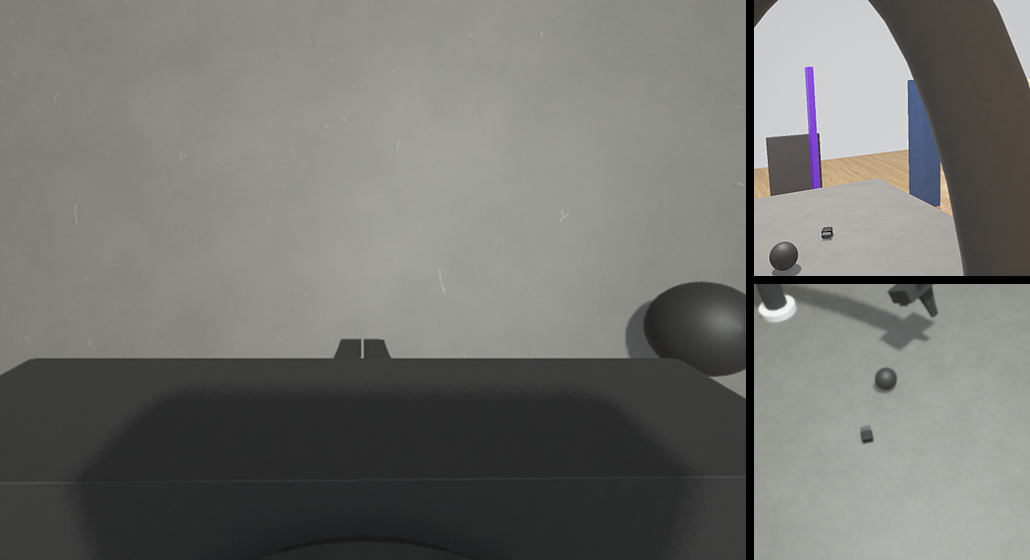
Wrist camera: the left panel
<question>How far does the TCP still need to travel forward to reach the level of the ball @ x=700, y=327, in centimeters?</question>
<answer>2.1 cm along the approach axis.</answer>
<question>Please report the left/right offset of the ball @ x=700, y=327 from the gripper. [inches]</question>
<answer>Something like 5.5 in right.</answer>
